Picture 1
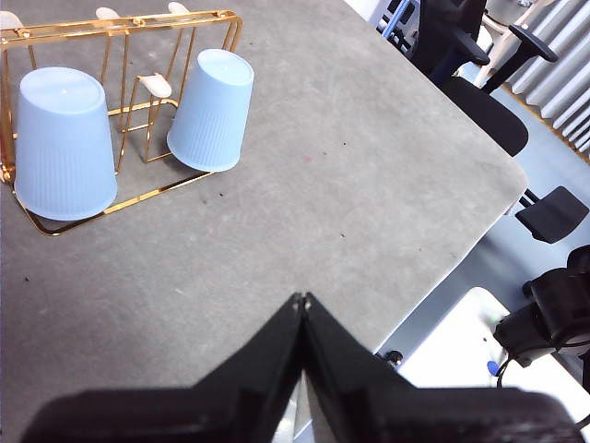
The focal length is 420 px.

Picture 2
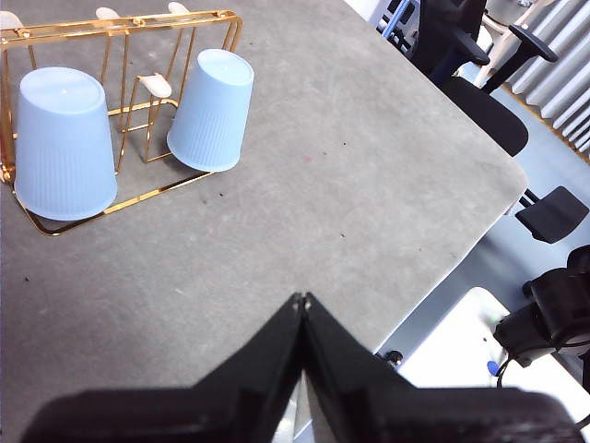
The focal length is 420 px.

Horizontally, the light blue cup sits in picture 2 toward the left.
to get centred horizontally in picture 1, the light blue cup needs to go right.
